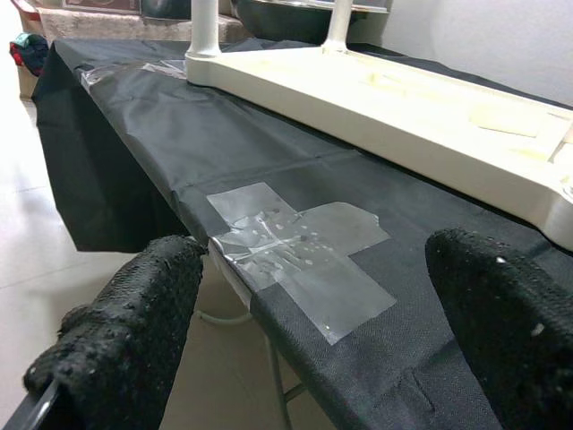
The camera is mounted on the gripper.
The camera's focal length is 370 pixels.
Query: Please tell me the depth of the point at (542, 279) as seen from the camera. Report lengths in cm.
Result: Roughly 6.9 cm
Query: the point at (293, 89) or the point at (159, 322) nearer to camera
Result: The point at (159, 322)
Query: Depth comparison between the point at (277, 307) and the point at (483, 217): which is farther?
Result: The point at (483, 217)
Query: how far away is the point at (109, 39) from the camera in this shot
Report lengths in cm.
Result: Roughly 70.1 cm
